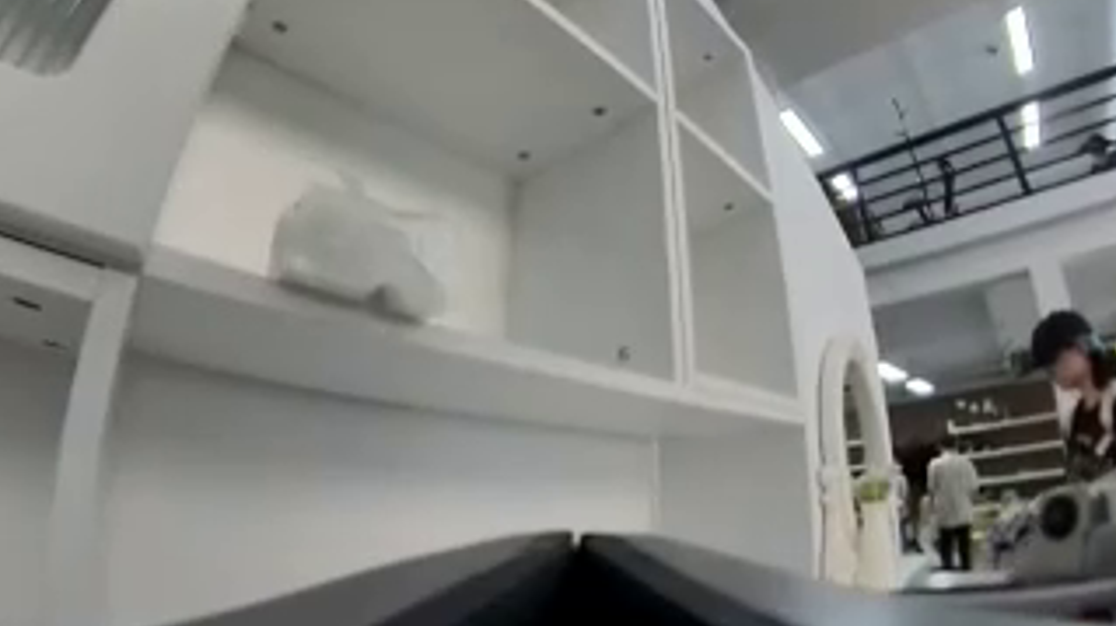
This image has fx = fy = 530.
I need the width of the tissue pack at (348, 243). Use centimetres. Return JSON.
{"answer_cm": 4.9}

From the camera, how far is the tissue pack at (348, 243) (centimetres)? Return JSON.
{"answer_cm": 24.5}

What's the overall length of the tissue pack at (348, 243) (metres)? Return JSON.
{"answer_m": 0.080}

